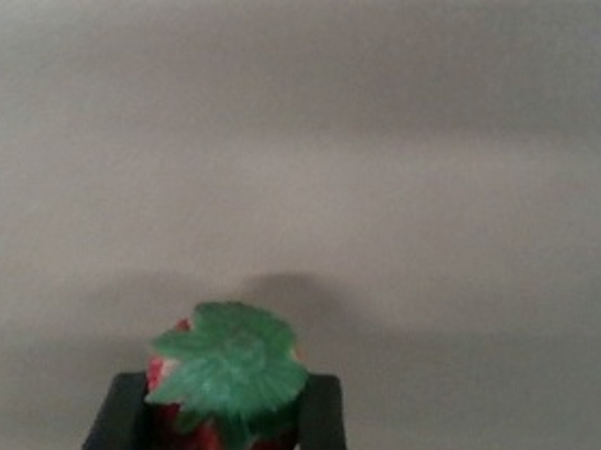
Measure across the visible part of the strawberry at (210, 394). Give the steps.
Real span ≈ 2.5 cm
Edges: (149, 390), (295, 401)
Apparent span = √((295 − 149)² + (401 − 390)²) = 146 px
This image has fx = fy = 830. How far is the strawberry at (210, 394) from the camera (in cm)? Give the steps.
Depth = focal length × real span / apparent span = 830 × 2.5 / 146 = 14.2 cm
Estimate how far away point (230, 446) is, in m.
0.141
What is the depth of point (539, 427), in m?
0.189
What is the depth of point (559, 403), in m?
0.187
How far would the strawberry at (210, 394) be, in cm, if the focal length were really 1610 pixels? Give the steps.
Depth = focal length × real span / apparent span = 1610 × 2.5 / 146 = 27.6 cm
